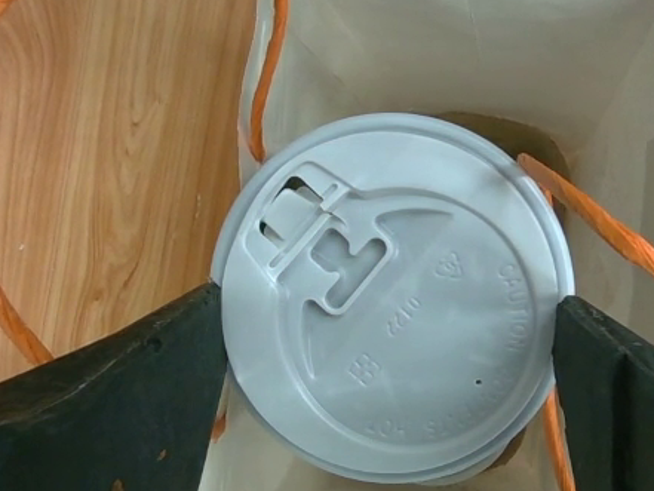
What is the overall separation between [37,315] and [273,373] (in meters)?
0.217

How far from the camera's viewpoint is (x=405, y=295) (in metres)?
0.142

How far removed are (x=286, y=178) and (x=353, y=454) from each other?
63mm

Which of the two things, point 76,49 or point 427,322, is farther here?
point 76,49

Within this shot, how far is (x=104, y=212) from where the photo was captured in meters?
0.333

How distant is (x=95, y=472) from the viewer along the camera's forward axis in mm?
94

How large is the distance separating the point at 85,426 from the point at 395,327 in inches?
2.78

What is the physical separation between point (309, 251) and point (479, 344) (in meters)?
0.043

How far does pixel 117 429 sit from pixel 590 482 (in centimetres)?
8.0

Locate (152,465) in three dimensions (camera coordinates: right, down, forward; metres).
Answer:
(-0.029, 0.037, 0.112)

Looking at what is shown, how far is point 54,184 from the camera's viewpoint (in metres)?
0.320

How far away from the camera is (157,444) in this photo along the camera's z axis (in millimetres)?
114

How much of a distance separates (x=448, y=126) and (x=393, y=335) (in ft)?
0.159

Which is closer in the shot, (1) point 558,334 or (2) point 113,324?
(1) point 558,334

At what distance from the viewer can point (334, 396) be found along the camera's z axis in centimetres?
14.5

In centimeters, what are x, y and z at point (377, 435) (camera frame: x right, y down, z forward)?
(1.2, 4.3, 14.4)

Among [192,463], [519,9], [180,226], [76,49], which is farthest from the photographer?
[180,226]

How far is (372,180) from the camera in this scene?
14.0cm

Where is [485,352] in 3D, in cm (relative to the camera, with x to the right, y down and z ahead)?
(3.6, 2.4, 14.0)

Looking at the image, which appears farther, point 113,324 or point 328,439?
point 113,324

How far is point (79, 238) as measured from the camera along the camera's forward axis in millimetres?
328

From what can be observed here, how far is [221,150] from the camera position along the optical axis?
36.0cm

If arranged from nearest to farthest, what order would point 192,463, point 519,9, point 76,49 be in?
point 192,463 → point 519,9 → point 76,49
